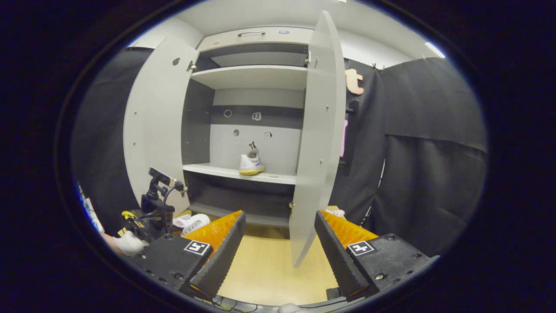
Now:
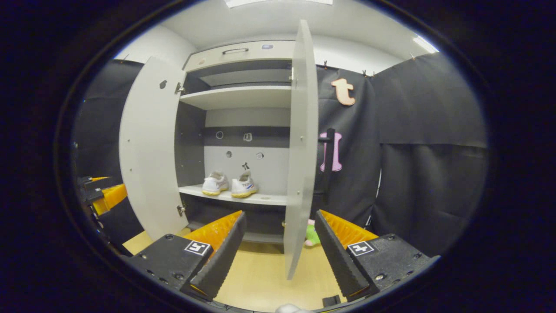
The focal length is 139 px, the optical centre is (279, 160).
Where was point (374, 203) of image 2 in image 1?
[375, 193]
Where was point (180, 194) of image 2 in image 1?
[184, 173]
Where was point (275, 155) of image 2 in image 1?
[284, 135]
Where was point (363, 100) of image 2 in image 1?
[371, 91]
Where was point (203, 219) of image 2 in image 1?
[205, 201]
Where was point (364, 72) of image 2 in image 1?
[374, 65]
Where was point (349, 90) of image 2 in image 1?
[358, 80]
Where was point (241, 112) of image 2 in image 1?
[252, 92]
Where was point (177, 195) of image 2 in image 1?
[181, 173]
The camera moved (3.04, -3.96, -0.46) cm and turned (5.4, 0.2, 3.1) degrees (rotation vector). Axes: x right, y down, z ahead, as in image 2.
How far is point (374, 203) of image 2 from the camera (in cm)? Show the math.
Match in image 1: (375, 193)
Lens distortion: too large to triangulate
Depth ~ 85.5 cm
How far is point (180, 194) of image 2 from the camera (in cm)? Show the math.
Match in image 1: (184, 173)
Lens distortion: too large to triangulate
Depth ~ 43.1 cm
